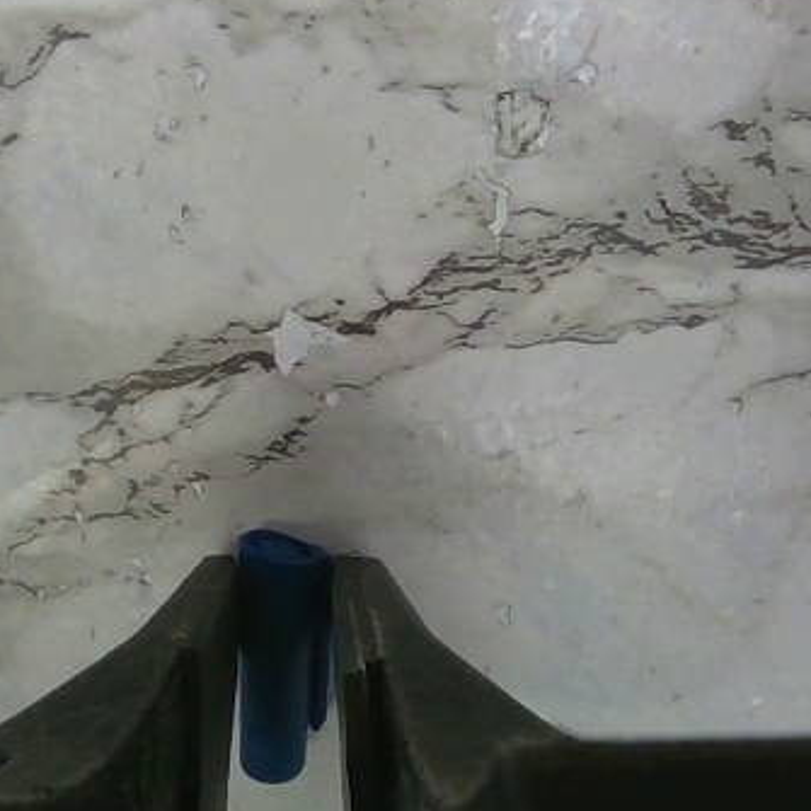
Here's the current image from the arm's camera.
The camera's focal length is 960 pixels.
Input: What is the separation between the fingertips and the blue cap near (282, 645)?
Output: 1.1 cm.
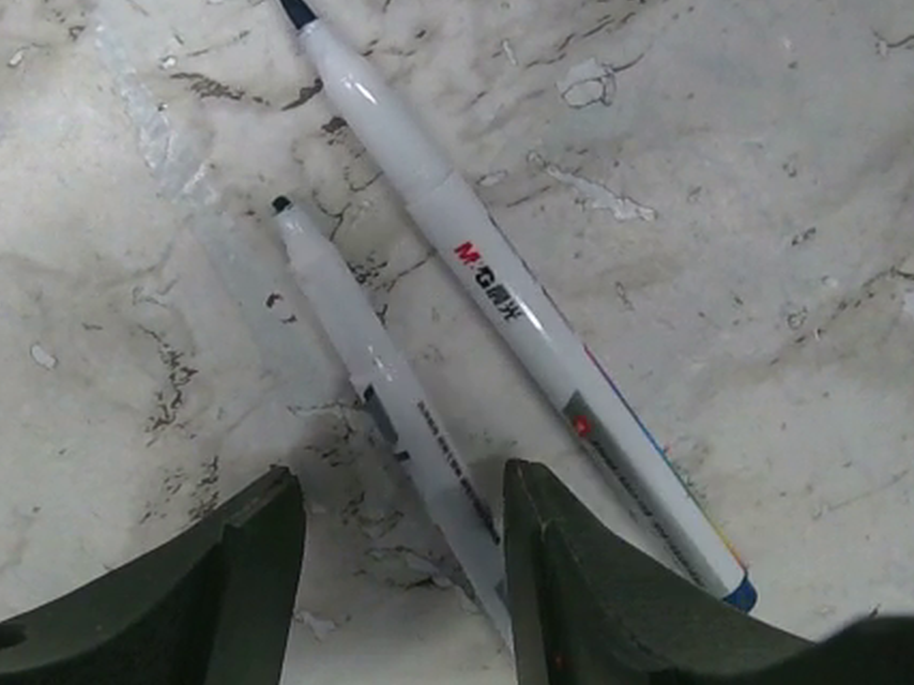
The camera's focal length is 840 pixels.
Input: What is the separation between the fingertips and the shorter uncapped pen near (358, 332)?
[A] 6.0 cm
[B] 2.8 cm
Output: [B] 2.8 cm
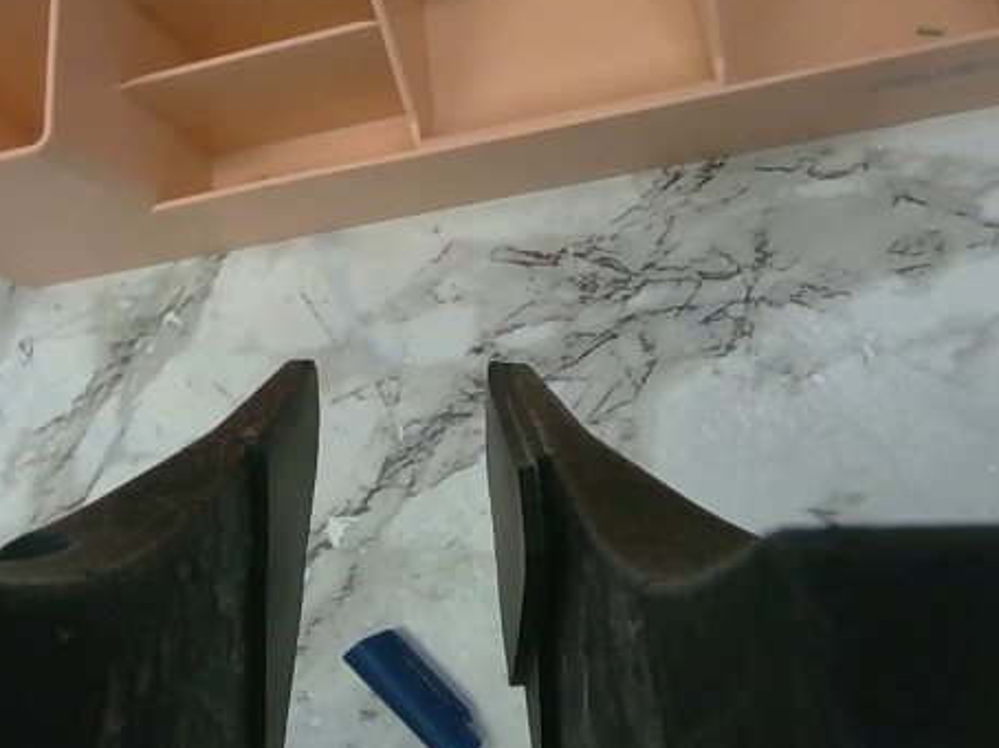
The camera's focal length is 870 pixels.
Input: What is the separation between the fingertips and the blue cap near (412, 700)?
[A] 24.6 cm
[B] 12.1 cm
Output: [B] 12.1 cm
